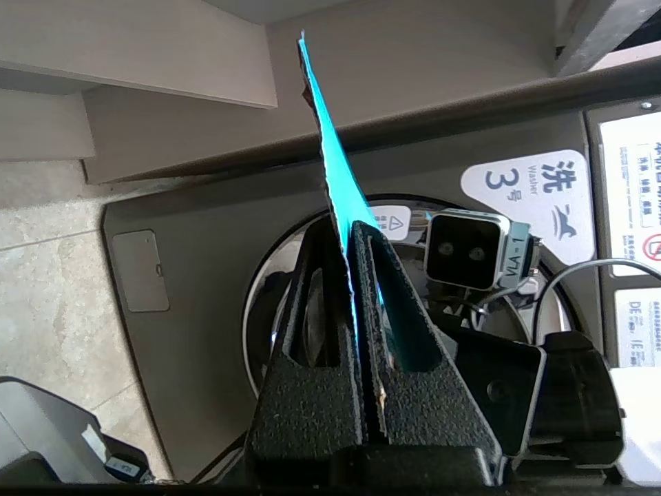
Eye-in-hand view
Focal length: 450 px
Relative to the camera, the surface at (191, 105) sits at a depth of 738 mm.
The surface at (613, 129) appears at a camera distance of 514 mm.
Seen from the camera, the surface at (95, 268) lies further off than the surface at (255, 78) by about 223 mm.
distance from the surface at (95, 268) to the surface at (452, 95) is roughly 742 mm
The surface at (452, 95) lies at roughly 594 mm from the camera.
